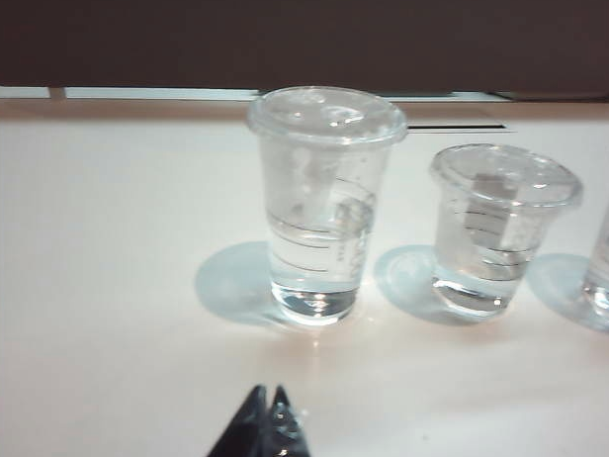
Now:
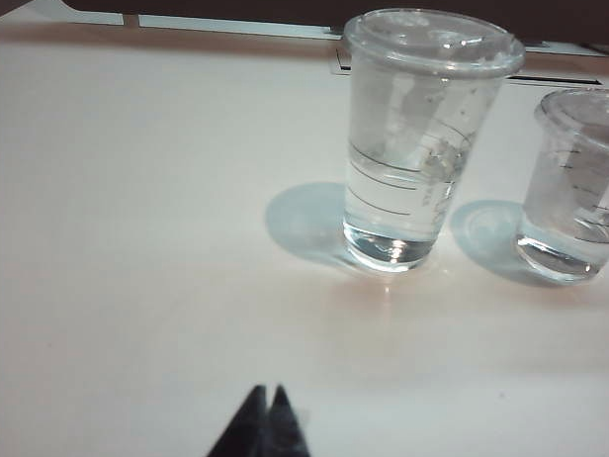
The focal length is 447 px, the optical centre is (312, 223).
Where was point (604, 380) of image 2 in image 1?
[518, 409]
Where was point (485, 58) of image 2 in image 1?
[370, 132]
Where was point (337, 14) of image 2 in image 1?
[261, 80]
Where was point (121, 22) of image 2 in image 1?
[46, 95]
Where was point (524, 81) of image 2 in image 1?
[436, 130]
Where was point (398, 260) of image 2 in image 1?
[323, 314]
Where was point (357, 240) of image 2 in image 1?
[285, 298]
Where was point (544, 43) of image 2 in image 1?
[452, 93]
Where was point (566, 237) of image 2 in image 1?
[472, 278]
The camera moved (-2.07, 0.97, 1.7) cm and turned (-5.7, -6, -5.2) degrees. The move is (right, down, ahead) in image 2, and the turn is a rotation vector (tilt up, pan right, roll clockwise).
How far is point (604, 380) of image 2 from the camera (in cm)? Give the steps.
In image 1: (518, 409)
Lens distortion: small
With the camera's turn undone = (518, 409) rotated by (5.7, 6, 5.2) degrees = (552, 387)
Disparity in x = 552 - 604 = -52 px
Pixels from centre = 552 - 312 = 240 px
Depth = (focal length * move right - pixels from centre * move ahead) / disparity = (447 * (-2.07) - 240 * 1.7) / (-52) = (-925.29 - 408) / (-52) = -1333.29 / (-52) = 25.6 cm
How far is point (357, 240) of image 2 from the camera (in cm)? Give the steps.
In image 1: (285, 298)
Lens distortion: small
With the camera's turn undone = (285, 298) rotated by (5.7, 6, 5.2) degrees = (327, 252)
Disparity in x = 327 - 357 = -30 px
Pixels from centre = 327 - 312 = 15 px
Depth = (focal length * move right - pixels from centre * move ahead) / disparity = (447 * (-2.07) - 15 * 1.7) / (-30) = (-925.29 - 25.5) / (-30) = -950.79 / (-30) = 31.7 cm
